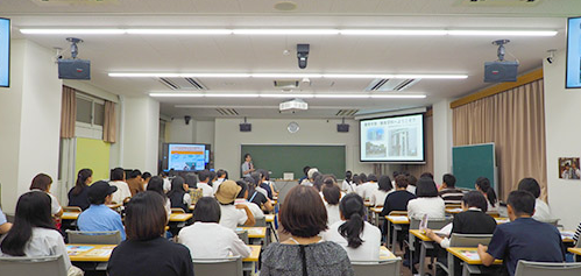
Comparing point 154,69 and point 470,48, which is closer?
point 470,48

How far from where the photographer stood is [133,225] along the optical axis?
1.80 metres

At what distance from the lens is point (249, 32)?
182 inches

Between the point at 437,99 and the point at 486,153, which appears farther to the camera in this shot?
the point at 437,99

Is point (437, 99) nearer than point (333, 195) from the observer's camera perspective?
No

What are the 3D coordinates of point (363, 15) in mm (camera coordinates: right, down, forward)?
(837, -1394, 4247)

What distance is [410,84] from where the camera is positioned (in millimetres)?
7633

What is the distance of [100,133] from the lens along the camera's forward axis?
831cm

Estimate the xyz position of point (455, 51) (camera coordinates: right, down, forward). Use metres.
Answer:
(2.43, -1.26, 5.46)

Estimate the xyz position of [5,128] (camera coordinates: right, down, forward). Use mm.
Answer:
(-3837, -124, 4904)

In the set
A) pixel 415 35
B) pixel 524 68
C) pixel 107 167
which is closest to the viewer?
pixel 415 35

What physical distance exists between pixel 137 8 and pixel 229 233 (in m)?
2.87

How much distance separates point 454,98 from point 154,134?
24.7 ft

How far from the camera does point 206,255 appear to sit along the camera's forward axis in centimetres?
247

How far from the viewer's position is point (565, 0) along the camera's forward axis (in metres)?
3.88

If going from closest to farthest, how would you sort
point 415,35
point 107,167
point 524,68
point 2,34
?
1. point 2,34
2. point 415,35
3. point 524,68
4. point 107,167

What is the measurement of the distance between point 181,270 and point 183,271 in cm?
2

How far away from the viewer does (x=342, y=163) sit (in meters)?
12.7

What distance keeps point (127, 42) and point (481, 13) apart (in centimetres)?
447

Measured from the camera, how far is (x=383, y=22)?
4441 mm

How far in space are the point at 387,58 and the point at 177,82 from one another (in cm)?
413

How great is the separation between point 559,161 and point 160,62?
6.31 meters

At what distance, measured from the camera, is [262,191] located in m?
5.75
